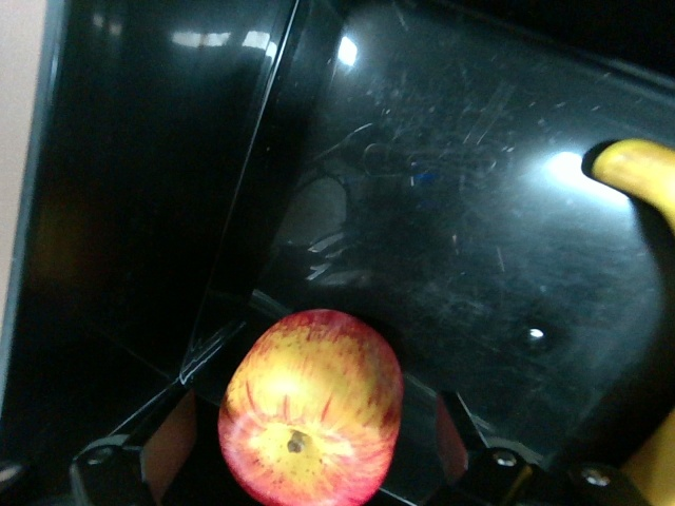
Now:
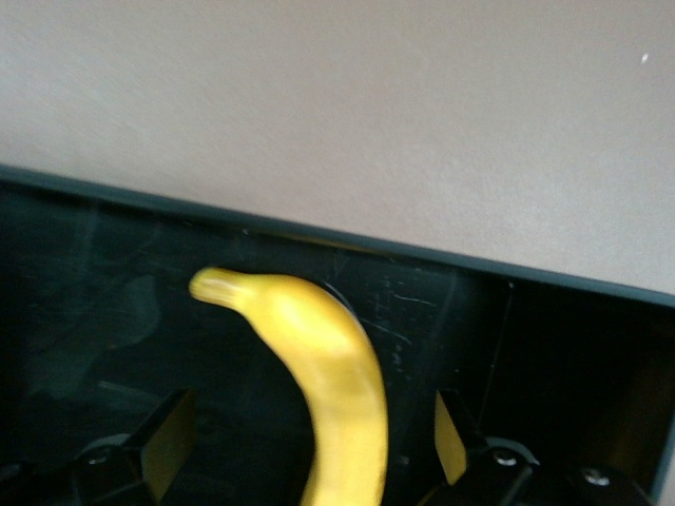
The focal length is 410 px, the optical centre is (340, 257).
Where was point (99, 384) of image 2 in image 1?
[428, 256]
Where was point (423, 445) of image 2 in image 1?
out of view
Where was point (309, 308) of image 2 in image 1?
out of view
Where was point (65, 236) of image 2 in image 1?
[447, 68]
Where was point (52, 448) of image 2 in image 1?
[355, 312]
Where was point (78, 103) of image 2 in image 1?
out of view
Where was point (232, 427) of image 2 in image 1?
[565, 350]
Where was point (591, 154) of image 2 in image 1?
out of view
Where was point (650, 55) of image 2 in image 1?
out of view
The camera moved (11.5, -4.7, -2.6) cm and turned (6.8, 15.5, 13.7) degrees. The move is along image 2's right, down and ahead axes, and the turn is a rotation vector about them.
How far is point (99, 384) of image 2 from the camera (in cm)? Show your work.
Same point in image 1: (428, 256)
Lens distortion: small
With the camera's turn undone = (428, 256) rotated by (-6.8, -15.5, -13.7) degrees = (320, 297)
Disparity in x = 320 − 99 = 221 px
Pixels from centre = 320 − 340 = -20 px
Depth = (focal length × move right − pixels from centre × move ahead) / disparity = (410 × 11.5 − (-20) × (-2.6)) / 221 = (4715 − 52) / 221 = 4663 / 221 = 21.1 cm
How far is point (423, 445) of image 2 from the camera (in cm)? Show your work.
Same point in image 1: out of view, so can't triangulate
Depth by eye ≈ 22.4 cm
